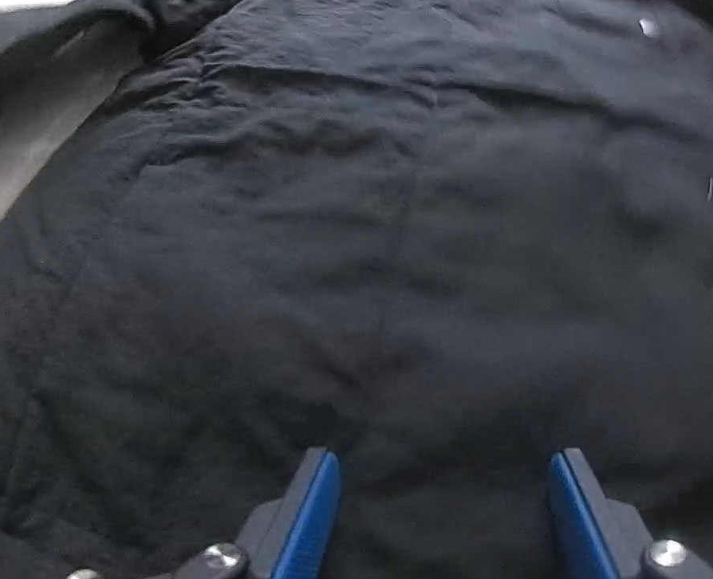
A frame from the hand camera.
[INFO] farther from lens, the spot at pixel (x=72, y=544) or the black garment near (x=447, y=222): the black garment near (x=447, y=222)
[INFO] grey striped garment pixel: not in frame
